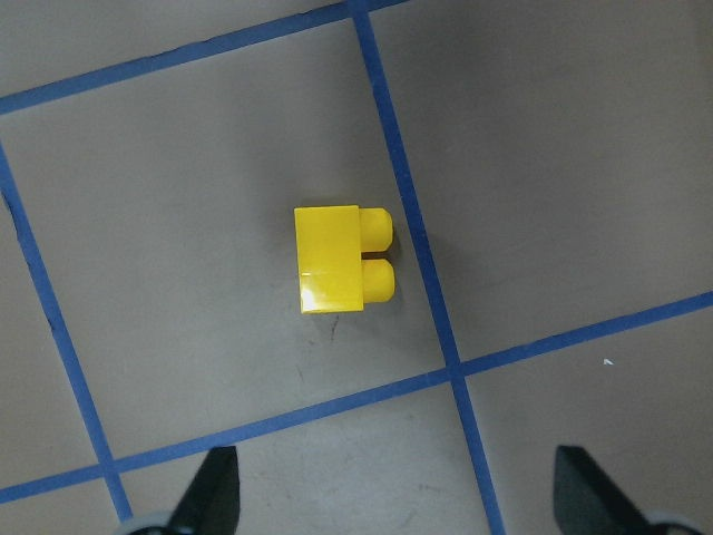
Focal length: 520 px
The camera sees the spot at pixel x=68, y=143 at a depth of 12 inches.
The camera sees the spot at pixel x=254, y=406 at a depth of 13 inches.
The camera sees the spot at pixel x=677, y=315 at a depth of 14 inches.
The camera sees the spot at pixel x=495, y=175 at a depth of 13 inches.
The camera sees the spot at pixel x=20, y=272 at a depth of 13 inches.
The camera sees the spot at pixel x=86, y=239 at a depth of 13 inches.
